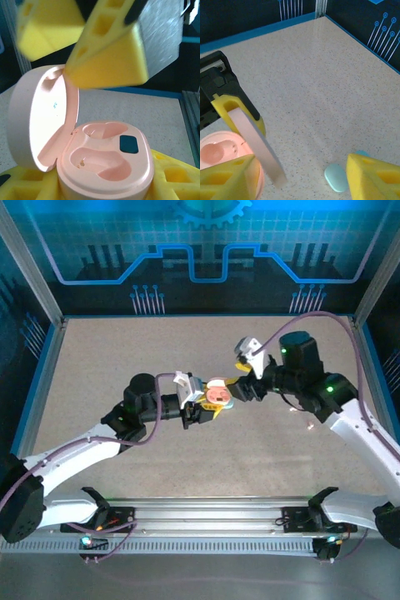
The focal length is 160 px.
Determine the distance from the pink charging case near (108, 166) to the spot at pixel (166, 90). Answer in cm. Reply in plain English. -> The actual distance between the pink charging case near (108, 166) and the spot at pixel (166, 90) is close to 68.0 cm.
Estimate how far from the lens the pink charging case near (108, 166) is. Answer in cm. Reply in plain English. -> In camera coordinates, the pink charging case near (108, 166) has a depth of 6.6 cm.
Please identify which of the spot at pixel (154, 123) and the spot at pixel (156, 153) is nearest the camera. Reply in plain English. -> Between the spot at pixel (154, 123) and the spot at pixel (156, 153), the one more in the foreground is the spot at pixel (156, 153).
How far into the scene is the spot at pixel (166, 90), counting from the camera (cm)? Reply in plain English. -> The spot at pixel (166, 90) has a depth from the camera of 68.3 cm.
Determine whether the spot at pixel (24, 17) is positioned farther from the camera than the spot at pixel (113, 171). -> yes
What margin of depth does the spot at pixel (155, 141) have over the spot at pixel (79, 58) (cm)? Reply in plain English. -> The range offset of the spot at pixel (155, 141) beyond the spot at pixel (79, 58) is 37.2 cm.
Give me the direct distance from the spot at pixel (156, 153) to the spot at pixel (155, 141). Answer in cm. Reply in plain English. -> The segment joining the spot at pixel (156, 153) and the spot at pixel (155, 141) has a length of 39.5 cm.
